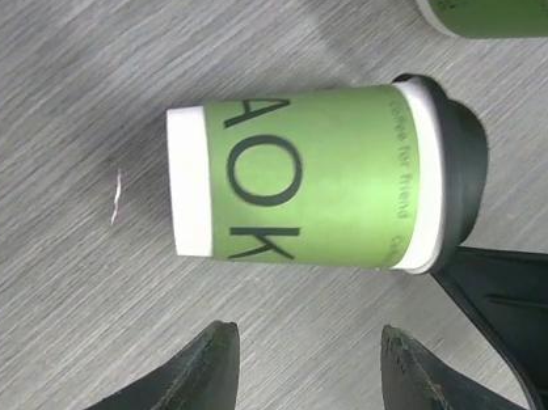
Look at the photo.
Measured against the claw, the green printed cup seen at (340, 177) lies right.
Measured against the claw, the black lid seen at (463, 135) lies right.
The remaining forward travel before the fingers are even with the black lid seen at (463, 135) is 9.1 centimetres.
